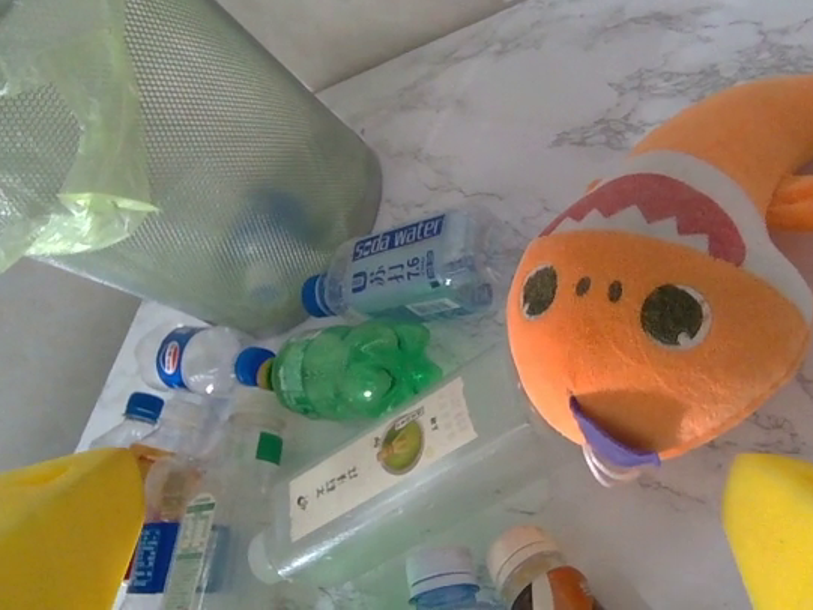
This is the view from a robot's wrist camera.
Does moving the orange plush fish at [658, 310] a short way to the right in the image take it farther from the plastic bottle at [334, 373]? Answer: yes
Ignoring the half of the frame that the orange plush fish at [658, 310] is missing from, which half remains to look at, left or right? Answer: right
